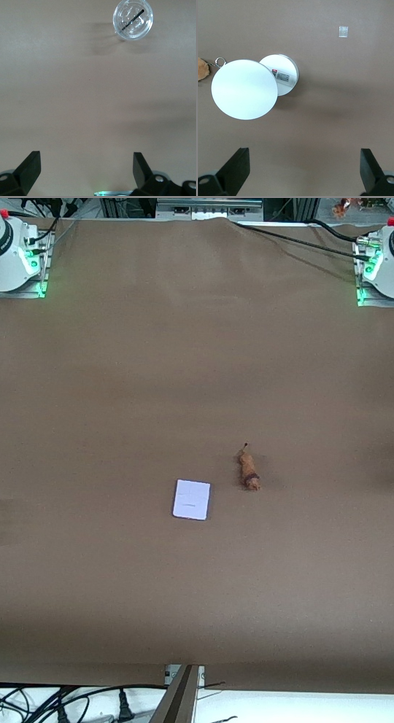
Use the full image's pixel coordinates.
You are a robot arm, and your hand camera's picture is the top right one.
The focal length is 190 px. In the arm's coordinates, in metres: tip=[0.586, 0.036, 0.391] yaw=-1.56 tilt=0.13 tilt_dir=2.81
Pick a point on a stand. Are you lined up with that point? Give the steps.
Stand: at (245, 89)
Where the gripper would land: (319, 73)
Offset right in the image: about -0.131 m
Offset up in the image: about 0.010 m, after correcting for the viewing angle (in raw pixels, the point is below the landing spot)
Image right, in the arm's axes = (cos(yaw), sin(yaw)) = (cos(-1.56), sin(-1.56)) = (0.011, -1.000)
Image up, in the arm's axes = (-sin(yaw), cos(yaw)) = (1.000, 0.011)
Move = offset right * image right + offset up * image up = -0.131 * (0.011, -1.000) + 0.010 * (1.000, 0.011) = (0.009, 0.131) m
Target = tip + move = (0.586, 0.036) + (0.009, 0.131) = (0.595, 0.167) m
Distance to move = sqrt(0.009^2 + 0.131^2) = 0.131 m
Lined up (within 0.02 m)? 0.131 >= 0.02, so no
